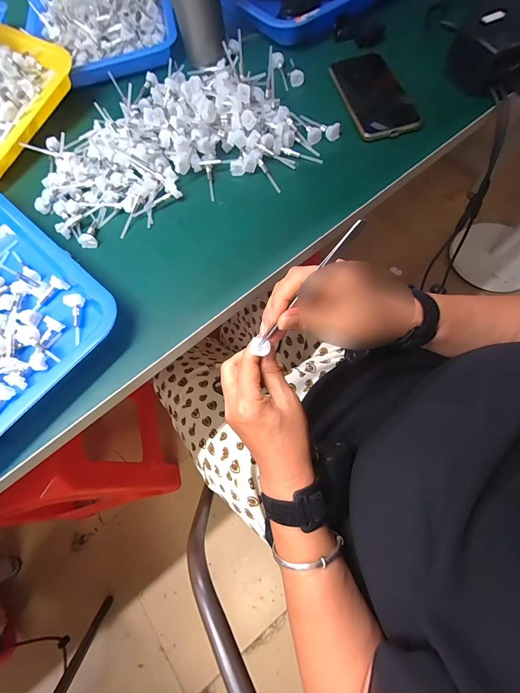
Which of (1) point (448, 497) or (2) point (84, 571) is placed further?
(2) point (84, 571)

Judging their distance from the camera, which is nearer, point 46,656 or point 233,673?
point 233,673

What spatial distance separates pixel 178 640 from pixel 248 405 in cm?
97.7

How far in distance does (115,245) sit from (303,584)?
403 mm

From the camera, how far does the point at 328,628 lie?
0.774 ft

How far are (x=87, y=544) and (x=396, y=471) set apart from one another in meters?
1.09

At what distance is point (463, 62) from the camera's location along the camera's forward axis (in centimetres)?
36.6

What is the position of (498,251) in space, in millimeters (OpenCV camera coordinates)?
(847, -338, 1035)

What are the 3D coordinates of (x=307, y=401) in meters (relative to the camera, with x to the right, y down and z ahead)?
(0.075, 0.086, 0.459)

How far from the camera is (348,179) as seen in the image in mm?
359

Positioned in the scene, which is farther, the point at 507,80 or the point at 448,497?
the point at 507,80

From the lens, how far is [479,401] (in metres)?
0.24

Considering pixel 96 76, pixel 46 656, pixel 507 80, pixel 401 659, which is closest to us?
pixel 401 659

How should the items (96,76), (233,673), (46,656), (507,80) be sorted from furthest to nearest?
(46,656), (96,76), (507,80), (233,673)

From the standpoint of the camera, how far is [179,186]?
1.252 feet

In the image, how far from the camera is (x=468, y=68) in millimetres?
362

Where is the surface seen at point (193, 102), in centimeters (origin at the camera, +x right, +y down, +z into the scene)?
(-8.7, -31.9, 38.2)

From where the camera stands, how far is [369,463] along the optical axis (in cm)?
27.1

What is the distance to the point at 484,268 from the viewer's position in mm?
1033

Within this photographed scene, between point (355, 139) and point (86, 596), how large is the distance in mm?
1356

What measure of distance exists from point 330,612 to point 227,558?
76.8 cm

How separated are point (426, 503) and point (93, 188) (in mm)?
489

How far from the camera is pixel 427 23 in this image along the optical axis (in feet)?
1.39
